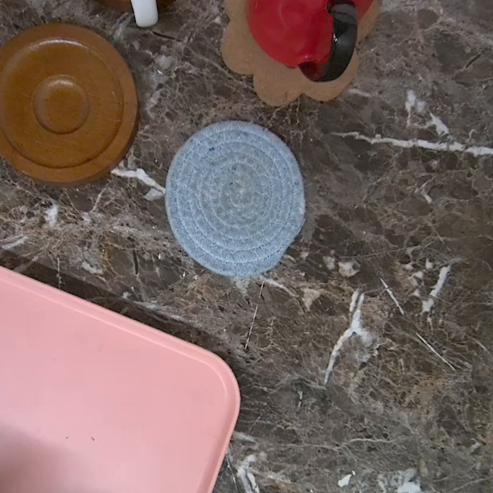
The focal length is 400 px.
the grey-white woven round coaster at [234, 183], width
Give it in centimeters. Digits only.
10.2
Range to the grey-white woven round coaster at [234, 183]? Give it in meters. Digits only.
0.295
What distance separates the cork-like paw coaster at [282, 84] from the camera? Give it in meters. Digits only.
0.302
